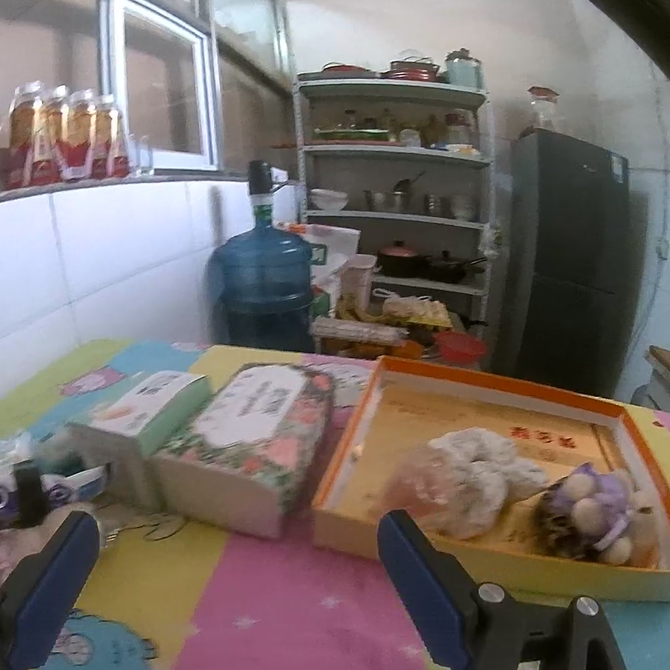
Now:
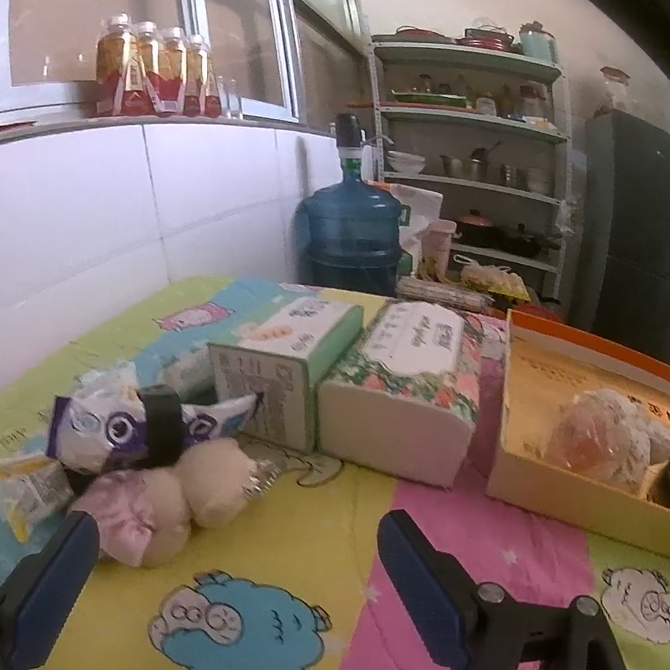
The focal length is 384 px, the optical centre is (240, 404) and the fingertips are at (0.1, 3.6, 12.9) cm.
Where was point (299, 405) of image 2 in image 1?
[140, 473]
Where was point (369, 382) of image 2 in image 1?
[187, 455]
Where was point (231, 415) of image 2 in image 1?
[85, 483]
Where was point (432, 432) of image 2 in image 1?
[244, 495]
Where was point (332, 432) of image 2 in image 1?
[171, 494]
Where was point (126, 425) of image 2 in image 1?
[1, 494]
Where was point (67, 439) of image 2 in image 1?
out of view
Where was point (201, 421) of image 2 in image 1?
[58, 490]
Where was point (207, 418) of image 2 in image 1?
[63, 487]
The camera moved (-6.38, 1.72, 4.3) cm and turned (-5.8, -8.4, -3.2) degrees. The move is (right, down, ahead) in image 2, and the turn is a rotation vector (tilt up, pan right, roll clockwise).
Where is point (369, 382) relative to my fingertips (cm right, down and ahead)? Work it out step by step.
Match in image 1: (187, 455)
Lens distortion: small
With the camera's turn undone = (187, 455) rotated by (5.8, 8.4, 3.2) degrees = (242, 414)
Disparity in x = 242 - 369 = -127 px
Pixels from centre = 242 - 240 = 2 px
Depth = (focal length × move right - pixels from centre × move ahead) / disparity = (384 × (-6.38) - 2 × 4.3) / (-127) = (-2449.92 - 8.6) / (-127) = -2458.52 / (-127) = 19.4 cm
Right of the camera ≈ 6.8 cm
Down from the camera ≈ -1.2 cm
From the fingertips = (right, down, depth) - fingertips = (6.8, -1.2, 19.4) - (0.1, 3.6, 12.9) = (6.7, -4.8, 6.5) cm
Would the fingertips close on that exact spot? no
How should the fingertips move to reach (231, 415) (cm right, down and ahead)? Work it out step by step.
Match in image 1: (85, 483)
Lens distortion: too large to triangulate
Estimated depth ≈ 20.4 cm
Right of the camera = (x - centre x) × depth / focal length = (231 - 240) × 20.4 / 384 = -0.5 cm
Down from the camera = (y - centre y) × depth / focal length = (415 - 404) × 20.4 / 384 = 0.6 cm
From the fingertips = (right, down, depth) - fingertips = (-0.5, 0.6, 20.4) - (0.1, 3.6, 12.9) = (-0.6, -3.0, 7.5) cm
Would the fingertips close on that exact spot? no
